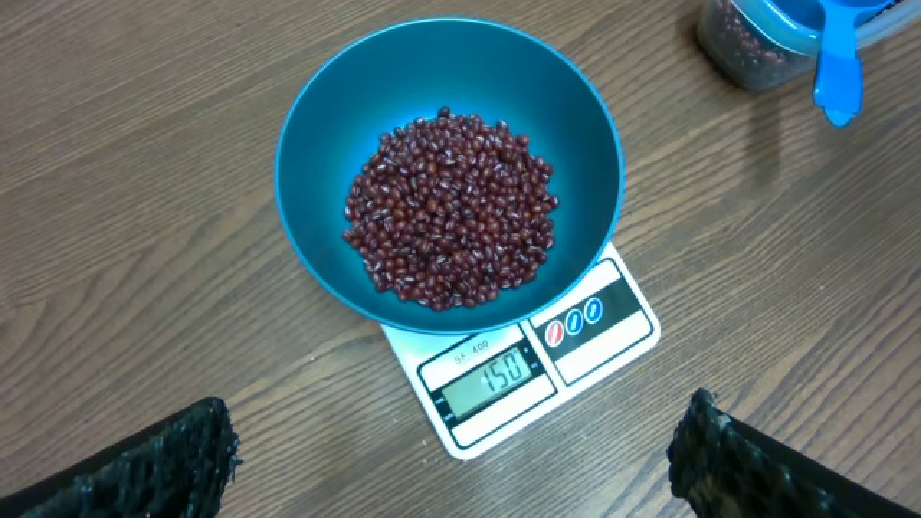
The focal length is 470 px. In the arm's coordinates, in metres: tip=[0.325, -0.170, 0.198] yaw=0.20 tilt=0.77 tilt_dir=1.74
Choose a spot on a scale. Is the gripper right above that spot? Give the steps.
Scale: at (494, 376)
Where the gripper would land: (450, 415)
Error right in the picture ≈ 0.025 m
Error up in the picture ≈ 0.022 m
Picture right, in the arm's axes = (cos(yaw), sin(yaw)) = (cos(0.20), sin(0.20)) = (0.980, 0.199)
Picture up, in the arm's axes = (-sin(yaw), cos(yaw)) = (-0.199, 0.980)
Move = error right · picture right + error up · picture up = 0.025 · (0.980, 0.199) + 0.022 · (-0.199, 0.980) = (0.020, 0.027) m
New position = tip + move = (0.325, -0.170) + (0.020, 0.027) = (0.345, -0.143) m
Length of the move = √(0.020² + 0.027²) = 0.034 m
Lined up (within 0.02 m)? 0.034 ≥ 0.02, so no
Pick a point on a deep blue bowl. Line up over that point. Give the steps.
Deep blue bowl: at (468, 65)
Where the gripper would land: (450, 415)
Error right in the picture ≈ 0.007 m
Error up in the picture ≈ 0.194 m
Picture right, in the arm's axes = (cos(yaw), sin(yaw)) = (cos(0.20), sin(0.20)) = (0.980, 0.199)
Picture up, in the arm's axes = (-sin(yaw), cos(yaw)) = (-0.199, 0.980)
Move = error right · picture right + error up · picture up = 0.007 · (0.980, 0.199) + 0.194 · (-0.199, 0.980) = (-0.032, 0.192) m
New position = tip + move = (0.325, -0.170) + (-0.032, 0.192) = (0.293, 0.022) m
Length of the move = √((-0.032)² + 0.192²) = 0.195 m
Lined up before moving (within 0.02 m)? 0.195 ≥ 0.02, so no
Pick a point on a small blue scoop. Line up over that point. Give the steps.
Small blue scoop: at (836, 92)
Where the gripper would land: (450, 415)
Error right in the picture ≈ 0.219 m
Error up in the picture ≈ 0.178 m
Picture right, in the arm's axes = (cos(yaw), sin(yaw)) = (cos(0.20), sin(0.20)) = (0.980, 0.199)
Picture up, in the arm's axes = (-sin(yaw), cos(yaw)) = (-0.199, 0.980)
Move = error right · picture right + error up · picture up = 0.219 · (0.980, 0.199) + 0.178 · (-0.199, 0.980) = (0.179, 0.218) m
New position = tip + move = (0.325, -0.170) + (0.179, 0.218) = (0.504, 0.048) m
Length of the move = √(0.179² + 0.218²) = 0.282 m
Lined up before moving (within 0.02 m)? 0.282 ≥ 0.02, so no
